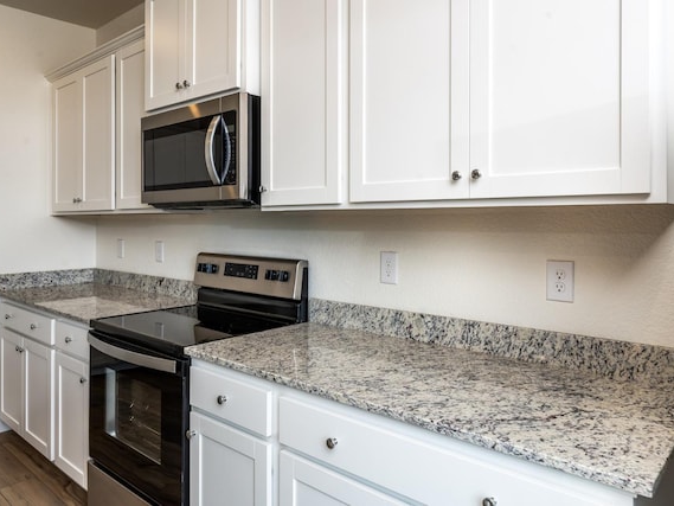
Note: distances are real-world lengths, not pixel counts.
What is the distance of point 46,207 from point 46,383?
4.19 ft

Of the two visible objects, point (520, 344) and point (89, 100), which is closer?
point (520, 344)

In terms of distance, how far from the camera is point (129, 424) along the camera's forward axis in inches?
76.4

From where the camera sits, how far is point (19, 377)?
2782mm

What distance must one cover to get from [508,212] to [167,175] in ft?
4.54

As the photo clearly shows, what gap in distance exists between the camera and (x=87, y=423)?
2227 mm

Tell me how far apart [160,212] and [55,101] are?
1.41m

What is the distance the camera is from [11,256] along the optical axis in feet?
10.2

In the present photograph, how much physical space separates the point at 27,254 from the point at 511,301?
297 centimetres

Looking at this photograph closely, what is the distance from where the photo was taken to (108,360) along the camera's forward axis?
199cm

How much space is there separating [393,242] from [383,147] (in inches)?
18.5

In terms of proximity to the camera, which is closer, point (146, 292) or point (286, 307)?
point (286, 307)

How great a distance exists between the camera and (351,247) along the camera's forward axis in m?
1.98

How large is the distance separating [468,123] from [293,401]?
0.84 m

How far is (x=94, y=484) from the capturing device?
2.11 m

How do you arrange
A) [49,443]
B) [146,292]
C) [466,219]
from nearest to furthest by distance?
1. [466,219]
2. [49,443]
3. [146,292]

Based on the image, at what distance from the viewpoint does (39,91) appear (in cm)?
318

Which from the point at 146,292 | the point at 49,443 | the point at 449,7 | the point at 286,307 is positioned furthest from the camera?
the point at 146,292

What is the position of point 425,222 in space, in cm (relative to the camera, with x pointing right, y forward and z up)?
(31, 175, 11)

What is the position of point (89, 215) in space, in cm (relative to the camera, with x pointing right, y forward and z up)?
(-154, 312, 23)

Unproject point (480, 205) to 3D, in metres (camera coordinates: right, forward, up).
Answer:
(0.36, 1.29, 0.12)

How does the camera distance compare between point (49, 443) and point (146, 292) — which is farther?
point (146, 292)

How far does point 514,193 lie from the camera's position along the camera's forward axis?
1.21m
